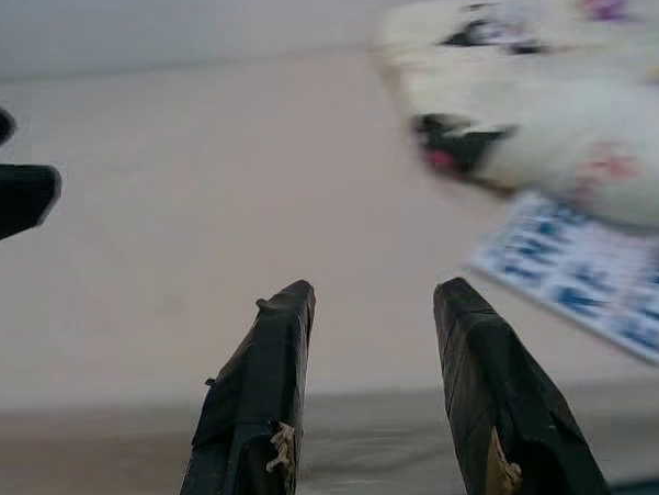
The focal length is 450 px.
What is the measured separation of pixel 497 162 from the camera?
53.3 centimetres

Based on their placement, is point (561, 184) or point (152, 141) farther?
point (152, 141)

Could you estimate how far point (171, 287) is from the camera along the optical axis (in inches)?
21.25

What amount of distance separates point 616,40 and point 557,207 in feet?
1.677

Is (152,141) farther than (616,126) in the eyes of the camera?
Yes

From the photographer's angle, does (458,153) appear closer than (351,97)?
Yes

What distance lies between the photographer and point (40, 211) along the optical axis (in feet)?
0.468

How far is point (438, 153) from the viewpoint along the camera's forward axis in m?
0.588

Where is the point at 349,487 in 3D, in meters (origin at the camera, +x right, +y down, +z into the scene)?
(0.022, 0.270, 0.503)

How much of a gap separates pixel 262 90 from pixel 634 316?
0.742 metres

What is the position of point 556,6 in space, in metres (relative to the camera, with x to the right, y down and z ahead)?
(0.449, -0.478, 0.876)

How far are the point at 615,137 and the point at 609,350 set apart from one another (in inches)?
8.36

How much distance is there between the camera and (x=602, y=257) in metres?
0.460

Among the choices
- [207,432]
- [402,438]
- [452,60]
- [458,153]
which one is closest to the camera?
[207,432]

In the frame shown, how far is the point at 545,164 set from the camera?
494mm

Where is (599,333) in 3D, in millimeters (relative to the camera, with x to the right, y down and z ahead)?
(252, 80, 415)

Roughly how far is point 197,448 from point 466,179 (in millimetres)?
588

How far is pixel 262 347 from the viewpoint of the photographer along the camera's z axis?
72 mm

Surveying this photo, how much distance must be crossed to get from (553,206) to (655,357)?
7.52 inches

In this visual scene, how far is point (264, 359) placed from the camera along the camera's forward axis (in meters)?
0.070

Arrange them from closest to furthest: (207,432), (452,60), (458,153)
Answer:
1. (207,432)
2. (458,153)
3. (452,60)

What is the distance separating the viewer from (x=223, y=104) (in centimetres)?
87.4

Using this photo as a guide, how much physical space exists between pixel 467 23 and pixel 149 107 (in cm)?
65.5
